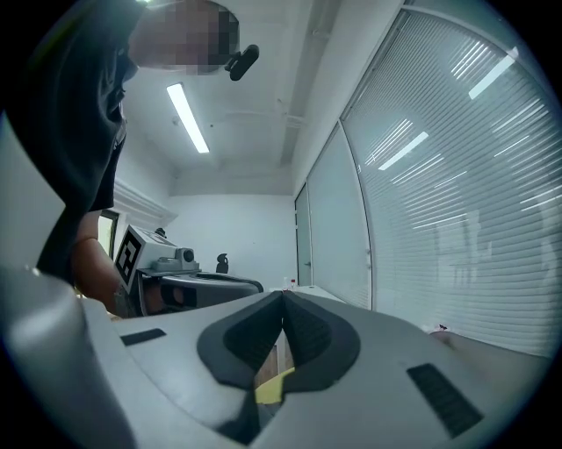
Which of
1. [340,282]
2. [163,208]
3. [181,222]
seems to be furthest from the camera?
[181,222]

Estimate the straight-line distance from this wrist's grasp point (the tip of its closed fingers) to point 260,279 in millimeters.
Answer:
2656

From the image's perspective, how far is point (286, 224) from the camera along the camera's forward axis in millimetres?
2872

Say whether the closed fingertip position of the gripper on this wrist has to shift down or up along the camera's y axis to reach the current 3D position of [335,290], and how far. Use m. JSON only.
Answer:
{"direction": "down", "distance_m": 0.580}

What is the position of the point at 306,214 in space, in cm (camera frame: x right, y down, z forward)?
(38.8, -17.8, 217.0)

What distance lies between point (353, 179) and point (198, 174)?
335.8cm

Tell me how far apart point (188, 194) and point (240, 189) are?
126.7 cm

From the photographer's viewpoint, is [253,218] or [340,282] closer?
[340,282]

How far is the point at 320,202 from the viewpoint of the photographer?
157.5cm

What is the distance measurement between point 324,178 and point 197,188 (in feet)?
9.308

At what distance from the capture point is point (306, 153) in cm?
205.8

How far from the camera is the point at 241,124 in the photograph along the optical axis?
209.4 centimetres

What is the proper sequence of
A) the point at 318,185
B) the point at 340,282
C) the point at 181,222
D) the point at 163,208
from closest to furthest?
the point at 340,282 → the point at 318,185 → the point at 163,208 → the point at 181,222

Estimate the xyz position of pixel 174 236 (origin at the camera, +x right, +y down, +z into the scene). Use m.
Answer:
(-2.383, 0.246, 2.447)

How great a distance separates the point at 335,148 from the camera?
115.6 centimetres

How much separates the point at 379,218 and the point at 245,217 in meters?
2.490

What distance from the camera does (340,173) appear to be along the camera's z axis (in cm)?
111.9

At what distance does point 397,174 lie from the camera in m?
0.556

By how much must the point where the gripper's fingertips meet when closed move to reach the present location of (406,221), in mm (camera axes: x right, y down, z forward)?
(627, -72, 418)

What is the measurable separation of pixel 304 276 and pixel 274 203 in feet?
5.448

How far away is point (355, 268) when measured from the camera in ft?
2.975

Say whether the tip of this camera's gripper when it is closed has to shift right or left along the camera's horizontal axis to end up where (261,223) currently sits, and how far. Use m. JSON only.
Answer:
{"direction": "left", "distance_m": 0.446}

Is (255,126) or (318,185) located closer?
(318,185)

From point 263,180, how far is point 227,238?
1582mm

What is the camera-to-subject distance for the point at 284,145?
2.762 m

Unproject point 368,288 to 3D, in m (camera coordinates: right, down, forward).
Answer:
(0.559, 0.411, 0.730)

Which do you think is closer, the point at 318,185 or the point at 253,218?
the point at 318,185
